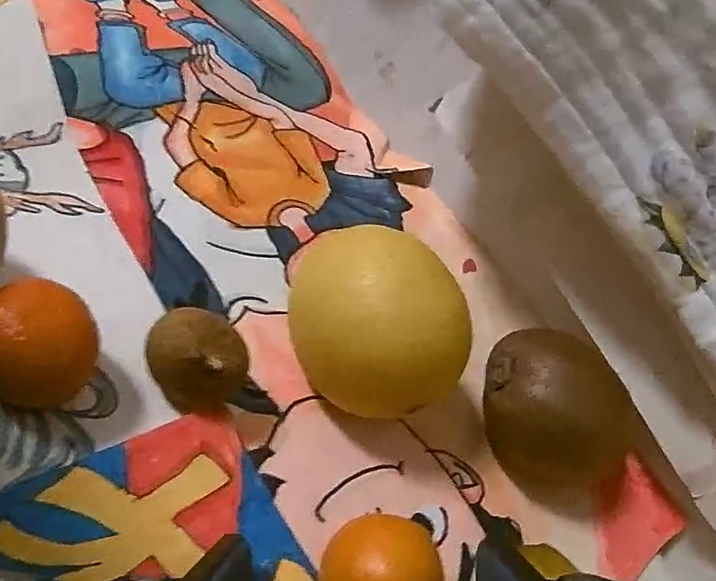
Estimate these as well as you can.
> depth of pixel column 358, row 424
8.5 inches.
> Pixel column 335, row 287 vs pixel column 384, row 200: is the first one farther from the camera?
No.
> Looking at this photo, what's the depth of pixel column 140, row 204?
8.8 inches.
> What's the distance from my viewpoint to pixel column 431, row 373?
7.6 inches.
